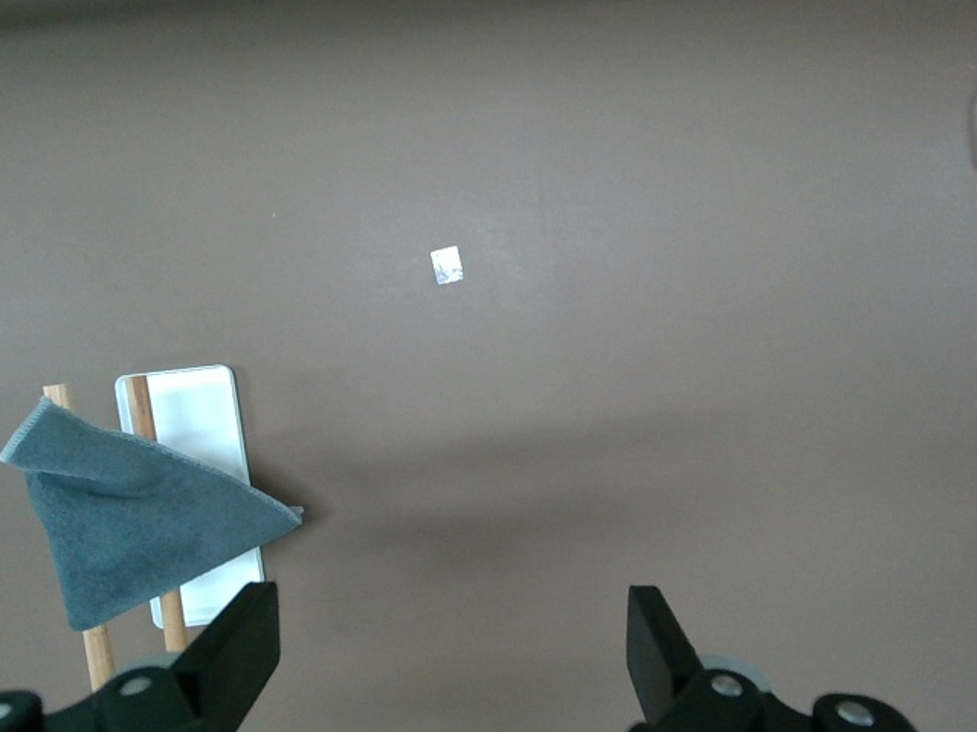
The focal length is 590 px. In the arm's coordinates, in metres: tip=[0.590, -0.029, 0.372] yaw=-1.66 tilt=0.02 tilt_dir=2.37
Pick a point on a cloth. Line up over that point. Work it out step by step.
Cloth: pixel (130, 510)
Where the gripper would land: (487, 398)
Error right in the picture ~ -0.254 m
Error up in the picture ~ -0.057 m
Picture right, in the arm's axes = (cos(yaw), sin(yaw)) = (cos(-1.66), sin(-1.66)) = (-0.089, -0.996)
Picture up, in the arm's axes = (-sin(yaw), cos(yaw)) = (0.996, -0.089)
Move = error right * picture right + error up * picture up = -0.254 * (-0.089, -0.996) + (-0.057) * (0.996, -0.089) = (-0.034, 0.258) m
New position = tip + move = (0.590, -0.029) + (-0.034, 0.258) = (0.556, 0.229) m
Distance to move = sqrt((-0.034)**2 + 0.258**2) = 0.260 m
Lined up to begin with (within 0.02 m)? 0.260 >= 0.02, so no
